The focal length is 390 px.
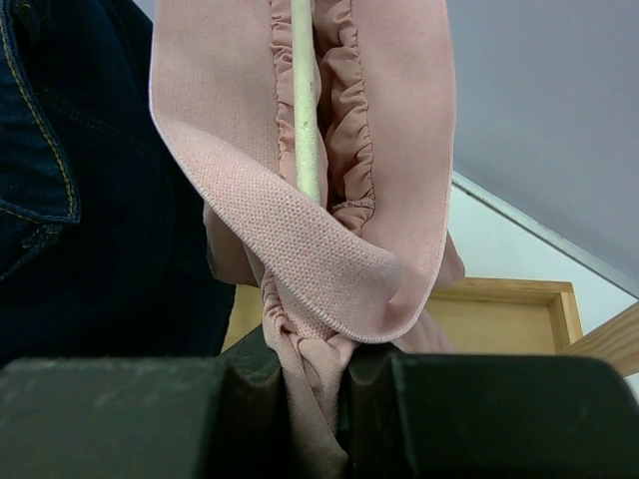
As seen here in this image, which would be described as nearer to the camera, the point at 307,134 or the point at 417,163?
the point at 307,134

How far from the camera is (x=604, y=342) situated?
0.375 m

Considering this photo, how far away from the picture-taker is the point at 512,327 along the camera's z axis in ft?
1.782

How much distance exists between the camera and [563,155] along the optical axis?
0.525 meters

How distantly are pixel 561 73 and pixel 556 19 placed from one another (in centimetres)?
6.2

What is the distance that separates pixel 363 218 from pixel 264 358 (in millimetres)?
64

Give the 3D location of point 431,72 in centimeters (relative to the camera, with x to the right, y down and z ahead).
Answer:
(4.3, -6.2, 14.7)

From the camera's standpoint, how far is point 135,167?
0.242 meters

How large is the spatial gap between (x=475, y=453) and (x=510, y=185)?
0.687 metres

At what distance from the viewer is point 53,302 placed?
18.3cm

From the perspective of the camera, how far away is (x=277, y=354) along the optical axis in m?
0.083

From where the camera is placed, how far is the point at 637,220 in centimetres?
50.6

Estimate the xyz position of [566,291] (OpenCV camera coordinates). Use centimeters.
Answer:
(32.9, 7.1, 51.5)

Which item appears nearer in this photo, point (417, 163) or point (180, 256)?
point (417, 163)

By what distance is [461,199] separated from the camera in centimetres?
67.6

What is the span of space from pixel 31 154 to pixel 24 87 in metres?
0.028

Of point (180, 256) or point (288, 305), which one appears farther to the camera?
point (180, 256)
